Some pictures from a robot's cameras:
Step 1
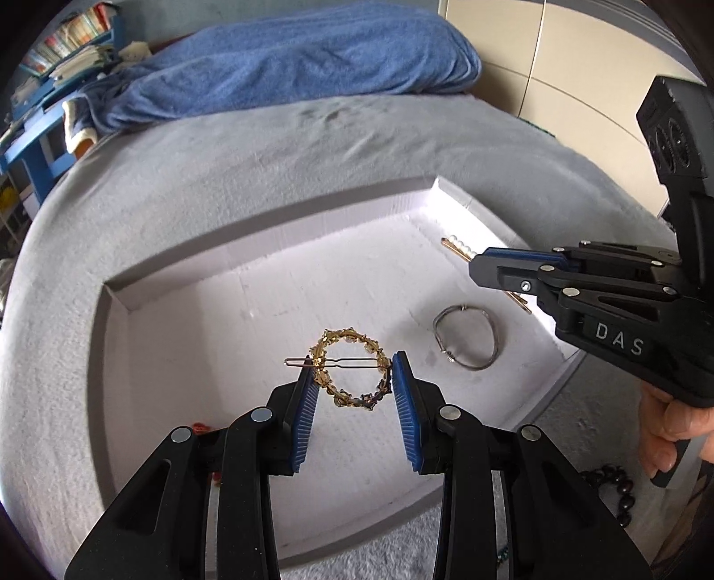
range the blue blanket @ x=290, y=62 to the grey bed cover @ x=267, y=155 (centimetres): 52.9
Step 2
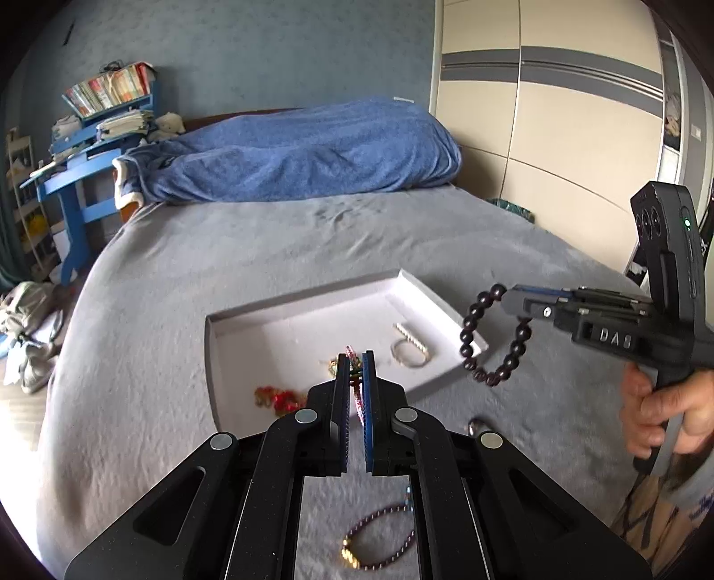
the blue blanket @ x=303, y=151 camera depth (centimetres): 90.6
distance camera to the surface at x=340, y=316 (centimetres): 37.5
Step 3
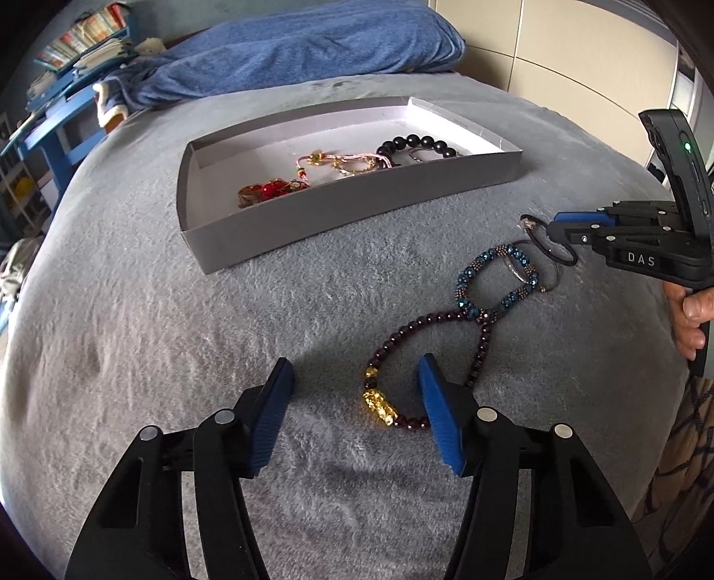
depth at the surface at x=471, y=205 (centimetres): 19.9
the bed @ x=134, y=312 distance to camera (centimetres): 13.7
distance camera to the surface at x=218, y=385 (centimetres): 11.3
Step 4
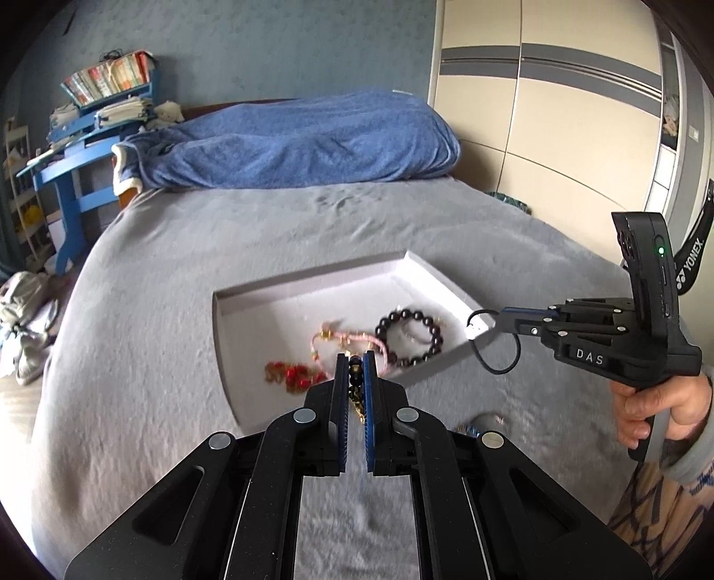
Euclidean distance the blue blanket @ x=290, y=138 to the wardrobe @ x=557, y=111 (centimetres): 133.8
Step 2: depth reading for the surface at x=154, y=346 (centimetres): 29.4
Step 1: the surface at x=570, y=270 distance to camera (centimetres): 11.0
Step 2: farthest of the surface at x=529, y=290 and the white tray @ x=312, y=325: white tray @ x=312, y=325
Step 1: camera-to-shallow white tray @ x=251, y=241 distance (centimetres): 18.5
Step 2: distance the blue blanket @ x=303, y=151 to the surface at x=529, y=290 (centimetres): 95.9
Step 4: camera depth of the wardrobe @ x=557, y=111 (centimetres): 89.7
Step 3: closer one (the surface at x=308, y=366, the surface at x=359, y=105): surface at x=308, y=366
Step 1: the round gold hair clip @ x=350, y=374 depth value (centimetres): 14.7
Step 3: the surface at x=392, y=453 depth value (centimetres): 9.6
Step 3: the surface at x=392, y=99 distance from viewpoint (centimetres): 29.7
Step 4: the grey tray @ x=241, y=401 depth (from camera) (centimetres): 22.3
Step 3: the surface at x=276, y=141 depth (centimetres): 27.3
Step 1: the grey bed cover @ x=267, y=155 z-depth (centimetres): 32.5
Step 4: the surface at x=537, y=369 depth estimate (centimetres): 28.1
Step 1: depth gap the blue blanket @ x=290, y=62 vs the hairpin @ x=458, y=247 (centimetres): 33.9
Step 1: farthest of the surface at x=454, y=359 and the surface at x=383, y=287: surface at x=383, y=287
